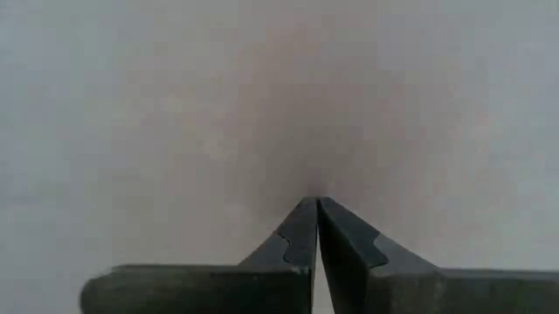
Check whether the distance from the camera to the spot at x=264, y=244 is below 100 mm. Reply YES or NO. YES
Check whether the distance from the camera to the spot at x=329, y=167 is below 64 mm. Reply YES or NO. NO
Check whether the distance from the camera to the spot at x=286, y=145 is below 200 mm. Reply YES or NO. YES
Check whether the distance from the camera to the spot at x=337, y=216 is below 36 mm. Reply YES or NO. NO
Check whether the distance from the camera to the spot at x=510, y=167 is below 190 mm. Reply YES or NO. YES
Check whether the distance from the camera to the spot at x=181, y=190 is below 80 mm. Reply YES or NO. NO
